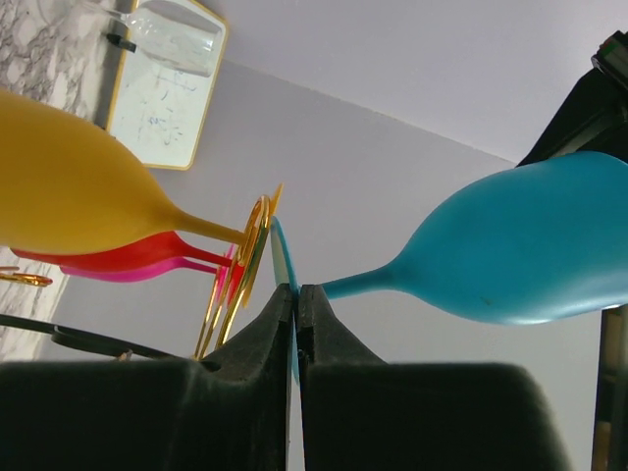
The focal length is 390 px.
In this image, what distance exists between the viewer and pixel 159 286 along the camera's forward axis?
0.76m

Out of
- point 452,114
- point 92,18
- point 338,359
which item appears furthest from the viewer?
point 452,114

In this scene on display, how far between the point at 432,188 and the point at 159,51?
0.66 m

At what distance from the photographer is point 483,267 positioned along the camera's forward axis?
0.567ft

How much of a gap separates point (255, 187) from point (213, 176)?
3.63 inches

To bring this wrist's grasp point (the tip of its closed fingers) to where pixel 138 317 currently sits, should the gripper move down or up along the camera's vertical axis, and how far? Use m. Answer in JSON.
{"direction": "down", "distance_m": 0.137}

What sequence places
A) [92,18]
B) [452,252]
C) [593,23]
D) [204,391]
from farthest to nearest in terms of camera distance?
[593,23] → [92,18] → [452,252] → [204,391]

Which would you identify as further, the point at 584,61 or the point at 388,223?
the point at 388,223

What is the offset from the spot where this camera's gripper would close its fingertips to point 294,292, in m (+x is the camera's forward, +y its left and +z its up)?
(-0.024, 0.000, 0.000)

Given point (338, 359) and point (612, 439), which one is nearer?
point (338, 359)

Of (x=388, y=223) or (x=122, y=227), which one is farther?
(x=388, y=223)

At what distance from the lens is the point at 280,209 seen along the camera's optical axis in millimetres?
850

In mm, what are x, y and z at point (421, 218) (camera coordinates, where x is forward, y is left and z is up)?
(935, -255, 46)

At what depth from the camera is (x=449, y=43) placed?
677mm

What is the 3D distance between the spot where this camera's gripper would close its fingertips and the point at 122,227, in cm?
9.9

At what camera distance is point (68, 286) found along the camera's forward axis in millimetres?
720

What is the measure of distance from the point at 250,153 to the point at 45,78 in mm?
437

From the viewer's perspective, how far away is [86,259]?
289 millimetres

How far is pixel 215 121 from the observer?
2.761ft

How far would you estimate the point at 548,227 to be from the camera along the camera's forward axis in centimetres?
17.0

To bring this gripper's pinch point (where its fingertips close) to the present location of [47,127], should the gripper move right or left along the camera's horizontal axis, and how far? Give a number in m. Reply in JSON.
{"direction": "left", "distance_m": 0.112}

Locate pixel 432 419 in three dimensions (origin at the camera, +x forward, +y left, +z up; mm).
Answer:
(31, -9, -15)

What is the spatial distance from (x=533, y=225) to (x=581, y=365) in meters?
1.02

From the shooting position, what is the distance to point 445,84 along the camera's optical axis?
78.7cm

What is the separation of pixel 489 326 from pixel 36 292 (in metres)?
0.92

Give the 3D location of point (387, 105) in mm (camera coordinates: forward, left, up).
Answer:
(903, -167, 309)

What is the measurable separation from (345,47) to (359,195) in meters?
0.32
